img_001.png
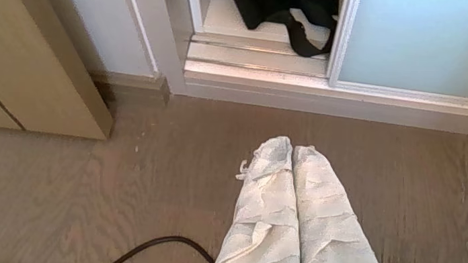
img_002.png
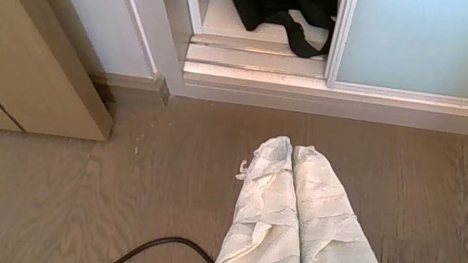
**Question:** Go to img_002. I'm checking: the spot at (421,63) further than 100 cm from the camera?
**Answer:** no

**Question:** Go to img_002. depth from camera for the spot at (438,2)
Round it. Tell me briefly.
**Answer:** 59 cm or so.

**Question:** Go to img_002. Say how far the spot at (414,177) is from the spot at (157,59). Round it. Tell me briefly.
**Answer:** Roughly 51 cm in a straight line.

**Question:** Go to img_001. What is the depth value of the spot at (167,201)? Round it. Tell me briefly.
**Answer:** Around 77 cm.

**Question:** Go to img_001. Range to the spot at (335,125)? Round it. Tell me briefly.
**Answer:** Around 83 cm.

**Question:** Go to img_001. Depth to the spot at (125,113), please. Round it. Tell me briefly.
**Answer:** Roughly 86 cm from the viewpoint.

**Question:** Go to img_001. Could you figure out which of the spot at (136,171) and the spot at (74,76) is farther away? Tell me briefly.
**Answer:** Probably the spot at (136,171).

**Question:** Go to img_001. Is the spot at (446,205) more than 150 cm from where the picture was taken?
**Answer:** no

